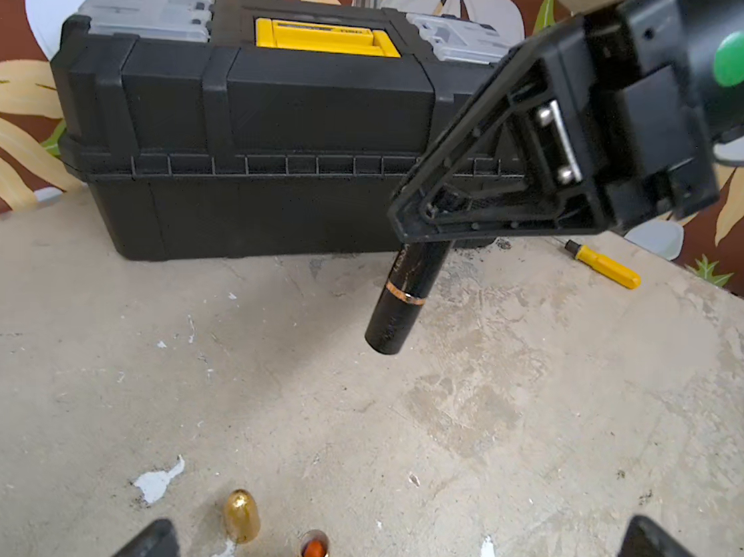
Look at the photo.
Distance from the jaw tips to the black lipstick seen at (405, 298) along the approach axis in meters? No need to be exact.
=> Approx. 0.12 m.
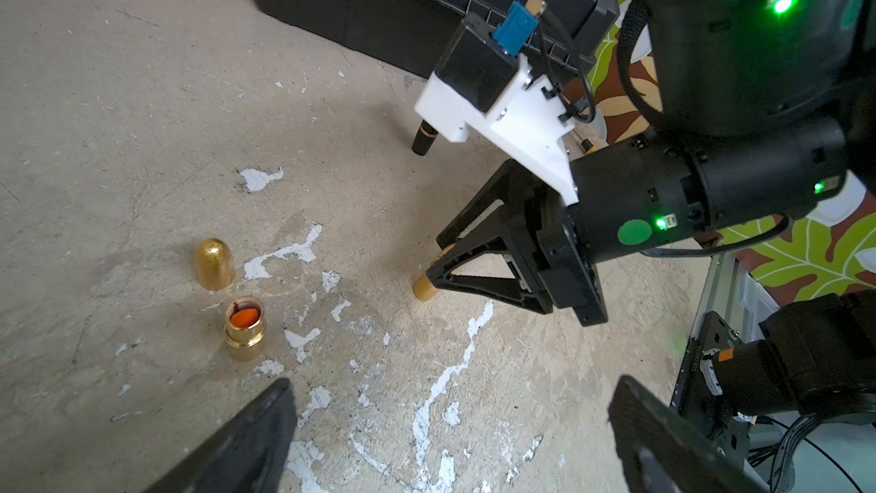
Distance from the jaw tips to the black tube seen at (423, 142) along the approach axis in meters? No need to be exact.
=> Approx. 0.27 m.
